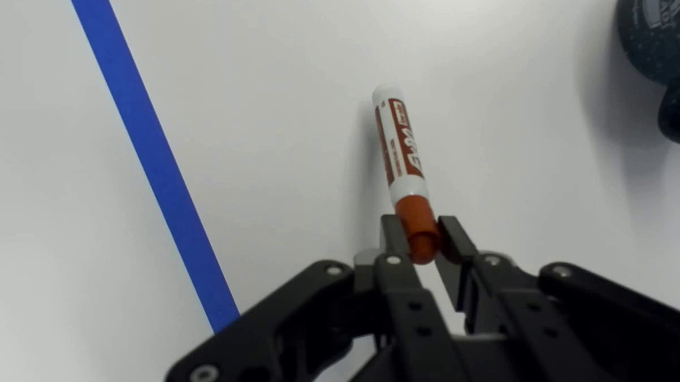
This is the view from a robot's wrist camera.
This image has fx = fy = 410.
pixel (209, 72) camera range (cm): 27.5
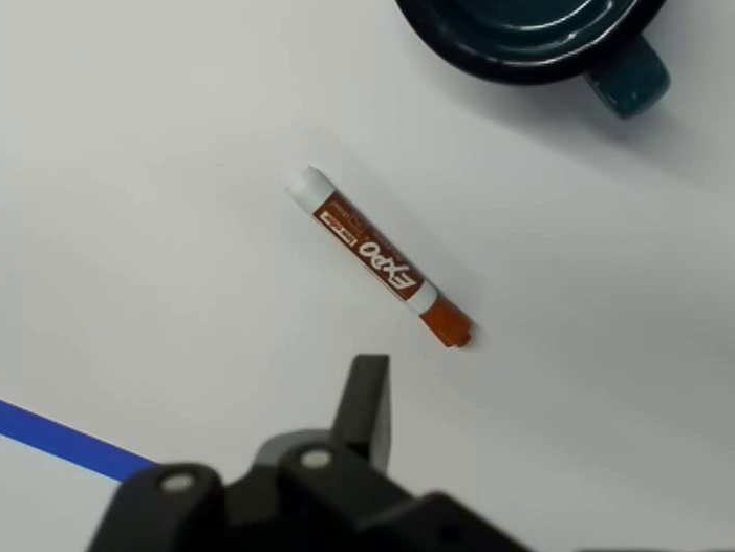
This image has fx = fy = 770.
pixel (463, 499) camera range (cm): 45.0
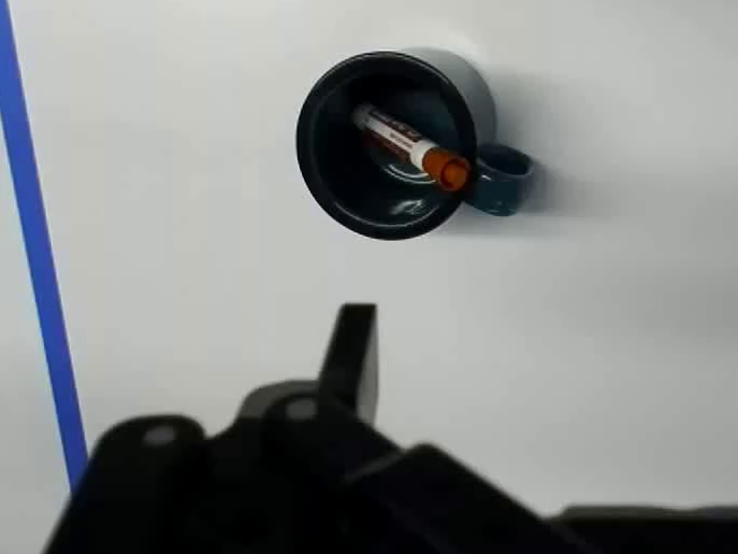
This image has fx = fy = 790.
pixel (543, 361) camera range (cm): 54.3
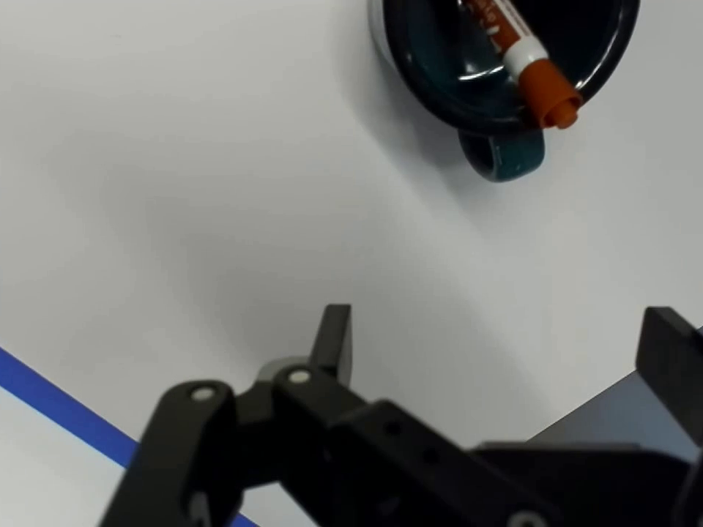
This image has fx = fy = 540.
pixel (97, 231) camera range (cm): 32.3
